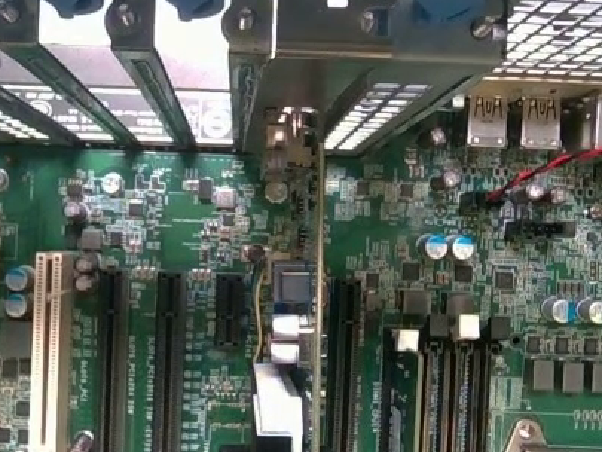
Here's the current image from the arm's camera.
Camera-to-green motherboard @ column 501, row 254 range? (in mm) 218 mm
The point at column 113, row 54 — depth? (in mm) 103 mm
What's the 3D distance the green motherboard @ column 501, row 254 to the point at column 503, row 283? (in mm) 10 mm
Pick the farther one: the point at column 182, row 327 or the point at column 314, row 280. the point at column 182, row 327
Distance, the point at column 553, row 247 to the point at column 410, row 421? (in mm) 80 mm
